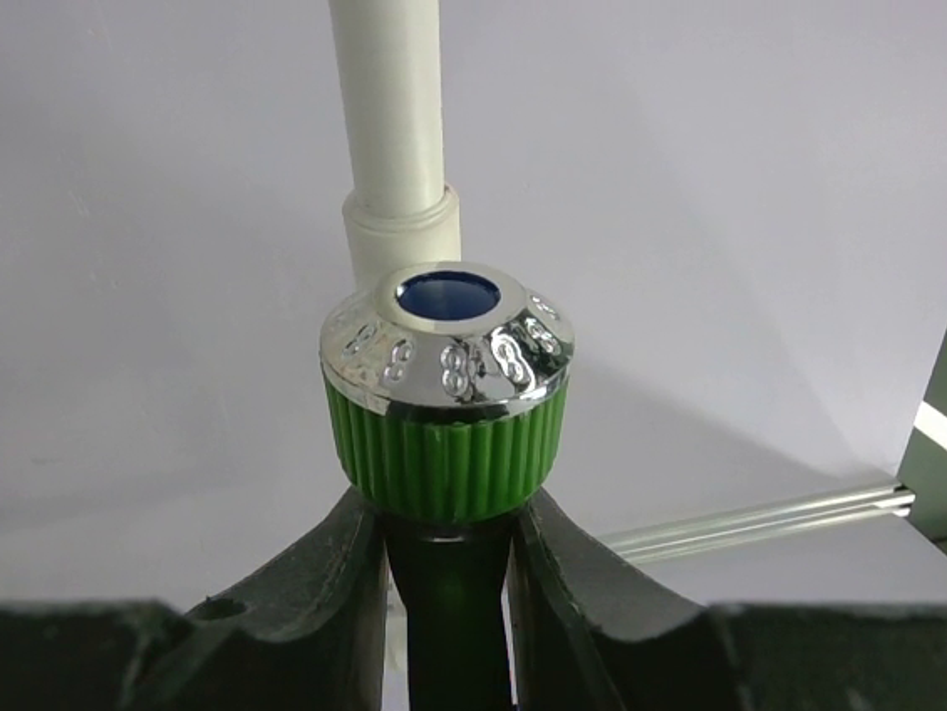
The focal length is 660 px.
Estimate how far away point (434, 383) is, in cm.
9.3
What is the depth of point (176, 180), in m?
0.455
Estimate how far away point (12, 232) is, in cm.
45.0
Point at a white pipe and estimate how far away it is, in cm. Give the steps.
Position in the image: (401, 210)
Endpoints: (349, 143), (440, 134)
Size in pixels = √((440 − 349)² + (143 − 134)²) = 91 px
Physical size ≈ 2.5 cm
Depth = focal length × physical size ÷ size in pixels = 660 × 2.5 ÷ 91 = 18.1 cm
